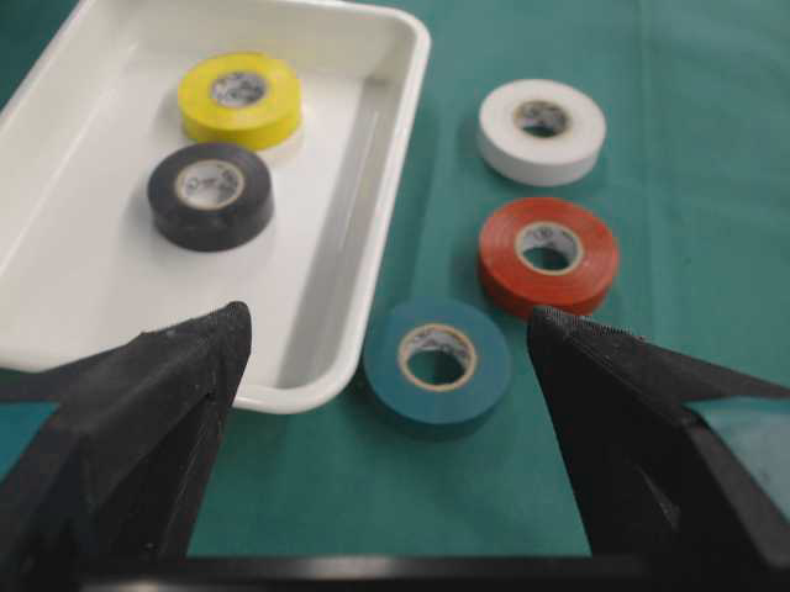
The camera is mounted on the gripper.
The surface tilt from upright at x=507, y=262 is 88°.
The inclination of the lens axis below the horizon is 54°.
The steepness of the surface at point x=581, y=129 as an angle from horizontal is 3°.
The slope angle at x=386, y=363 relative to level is 2°.
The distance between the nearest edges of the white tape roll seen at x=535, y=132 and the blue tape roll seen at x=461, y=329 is 11 centimeters.
